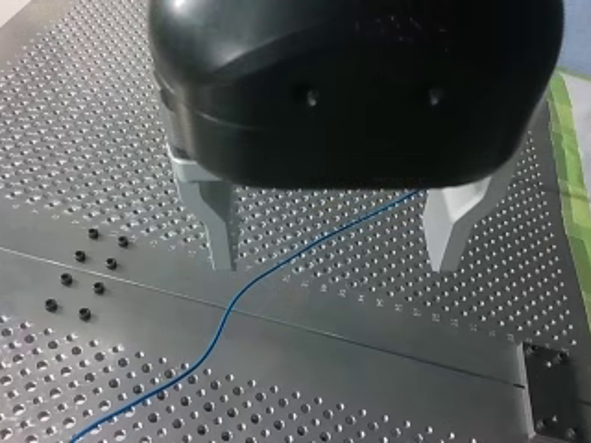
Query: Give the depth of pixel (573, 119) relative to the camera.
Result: Roughly 0.922 m.
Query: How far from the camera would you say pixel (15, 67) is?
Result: It's 0.712 m away.
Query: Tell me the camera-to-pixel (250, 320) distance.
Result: 0.526 m, roughly.
